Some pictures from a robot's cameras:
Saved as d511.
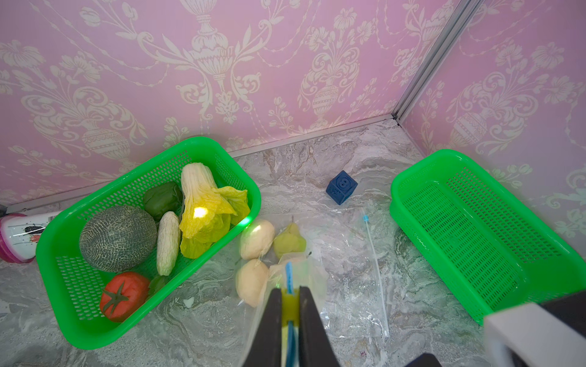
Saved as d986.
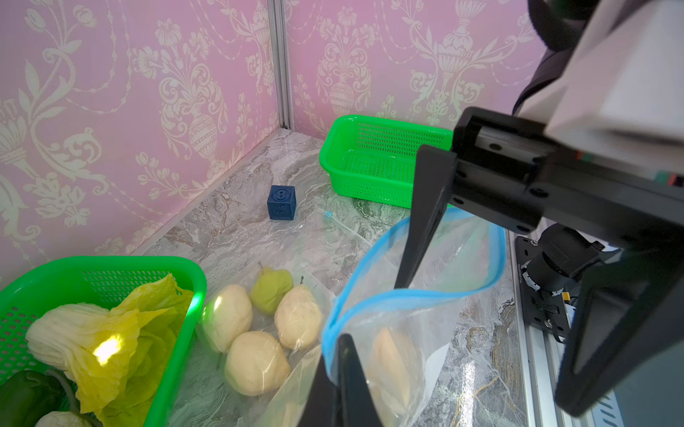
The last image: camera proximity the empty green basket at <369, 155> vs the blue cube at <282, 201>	The blue cube.
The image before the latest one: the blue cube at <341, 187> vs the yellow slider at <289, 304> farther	The blue cube.
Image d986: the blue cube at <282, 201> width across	6 cm.
